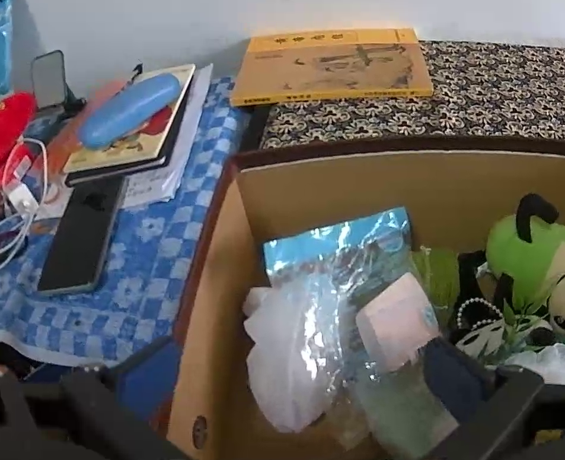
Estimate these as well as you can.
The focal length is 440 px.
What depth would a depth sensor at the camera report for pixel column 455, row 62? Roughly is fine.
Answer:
Approximately 56 centimeters
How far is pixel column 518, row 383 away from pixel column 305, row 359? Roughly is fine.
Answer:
Approximately 17 centimeters
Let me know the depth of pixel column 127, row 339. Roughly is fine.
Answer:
Approximately 36 centimeters
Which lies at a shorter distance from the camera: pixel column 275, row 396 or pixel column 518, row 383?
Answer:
Pixel column 518, row 383
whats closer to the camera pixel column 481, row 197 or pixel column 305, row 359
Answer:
Pixel column 305, row 359
